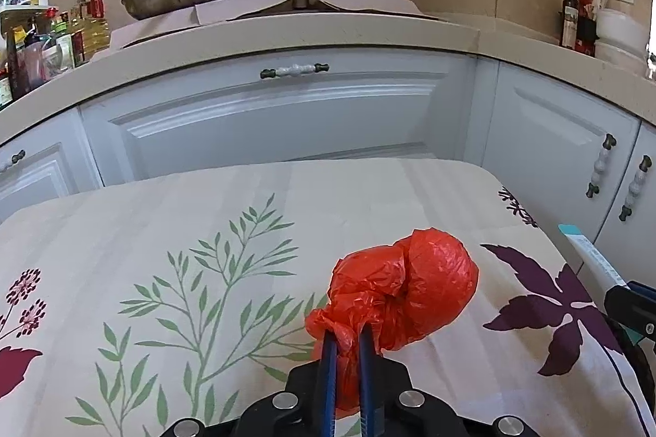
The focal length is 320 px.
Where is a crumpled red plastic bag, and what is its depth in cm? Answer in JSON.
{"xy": [398, 295], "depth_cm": 12.6}
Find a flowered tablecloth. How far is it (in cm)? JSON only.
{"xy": [145, 243], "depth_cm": 24.1}
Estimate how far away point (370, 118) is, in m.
0.599
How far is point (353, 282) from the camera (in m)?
0.124
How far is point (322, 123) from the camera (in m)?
0.567
